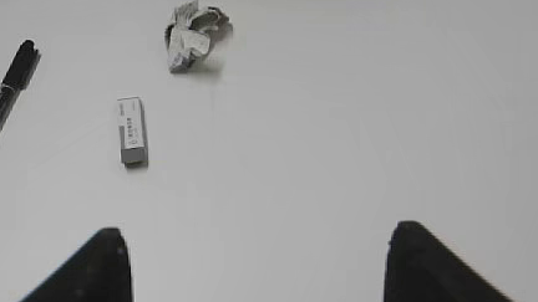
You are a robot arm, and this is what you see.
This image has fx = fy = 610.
Question: how far is the paper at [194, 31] away from the gripper tips
Answer in metres. No need to be exact.
Answer: 0.36 m

Question: With respect to the gripper, is the eraser located on the left or on the right?
Answer: Left

Question: how far forward along the tool axis is the eraser relative to the finger tips
Answer in metres. No need to be exact.
Answer: 0.28 m

